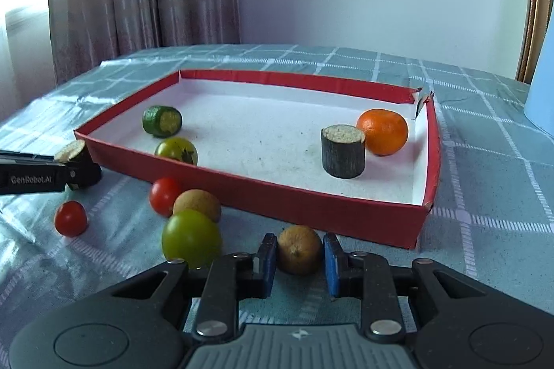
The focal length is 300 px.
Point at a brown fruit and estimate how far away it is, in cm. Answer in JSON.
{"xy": [299, 253], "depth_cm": 13.2}
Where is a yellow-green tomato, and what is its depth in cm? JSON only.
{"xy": [191, 238], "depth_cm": 13.9}
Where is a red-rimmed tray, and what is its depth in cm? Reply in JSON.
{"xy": [253, 125], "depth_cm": 29.6}
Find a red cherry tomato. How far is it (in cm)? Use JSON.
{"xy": [70, 220], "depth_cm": 16.2}
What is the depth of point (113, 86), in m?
0.448
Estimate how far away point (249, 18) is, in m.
1.248
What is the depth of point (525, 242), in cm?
16.2
